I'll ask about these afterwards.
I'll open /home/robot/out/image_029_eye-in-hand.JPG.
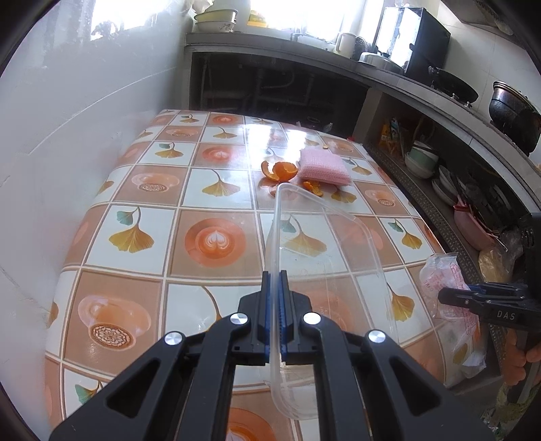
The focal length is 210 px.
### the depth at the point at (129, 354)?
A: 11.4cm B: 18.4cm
A

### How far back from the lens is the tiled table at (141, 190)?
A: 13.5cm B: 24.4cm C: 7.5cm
B

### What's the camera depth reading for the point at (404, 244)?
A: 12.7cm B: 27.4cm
B

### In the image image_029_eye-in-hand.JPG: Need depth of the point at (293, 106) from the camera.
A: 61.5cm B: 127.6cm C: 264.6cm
B

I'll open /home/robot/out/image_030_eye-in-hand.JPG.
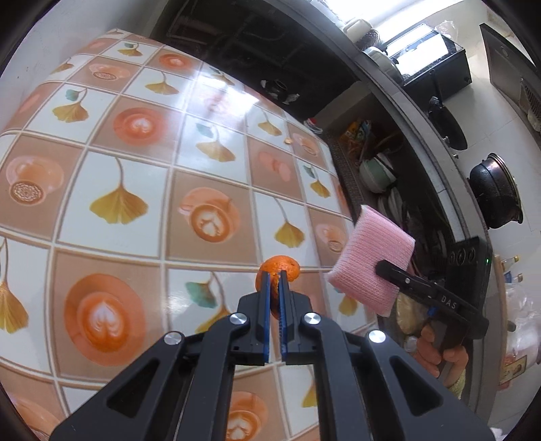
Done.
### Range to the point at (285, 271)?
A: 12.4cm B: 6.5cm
A

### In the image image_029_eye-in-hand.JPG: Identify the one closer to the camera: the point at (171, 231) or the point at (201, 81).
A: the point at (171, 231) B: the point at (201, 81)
A

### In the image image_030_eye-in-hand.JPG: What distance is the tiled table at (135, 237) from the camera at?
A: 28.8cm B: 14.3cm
B

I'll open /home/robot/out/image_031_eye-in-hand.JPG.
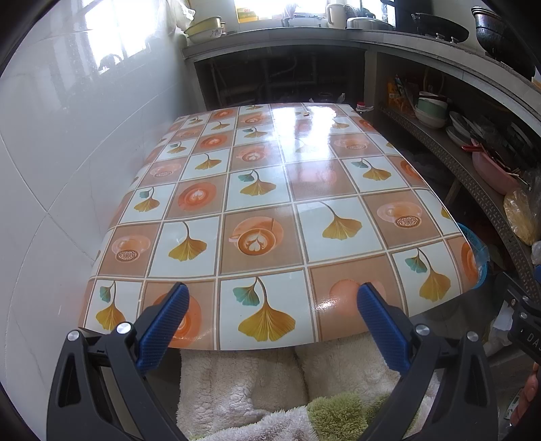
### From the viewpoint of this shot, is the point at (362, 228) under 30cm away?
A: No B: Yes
B

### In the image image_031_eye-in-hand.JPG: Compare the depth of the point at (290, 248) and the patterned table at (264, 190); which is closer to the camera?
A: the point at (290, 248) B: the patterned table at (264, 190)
A

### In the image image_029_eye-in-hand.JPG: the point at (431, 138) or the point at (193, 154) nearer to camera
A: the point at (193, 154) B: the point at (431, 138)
A

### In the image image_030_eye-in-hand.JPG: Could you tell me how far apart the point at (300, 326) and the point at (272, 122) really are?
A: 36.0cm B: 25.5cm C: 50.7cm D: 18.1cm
A

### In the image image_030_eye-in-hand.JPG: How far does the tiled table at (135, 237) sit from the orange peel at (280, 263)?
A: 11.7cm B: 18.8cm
A

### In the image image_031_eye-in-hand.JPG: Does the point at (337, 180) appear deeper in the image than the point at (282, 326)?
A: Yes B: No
A

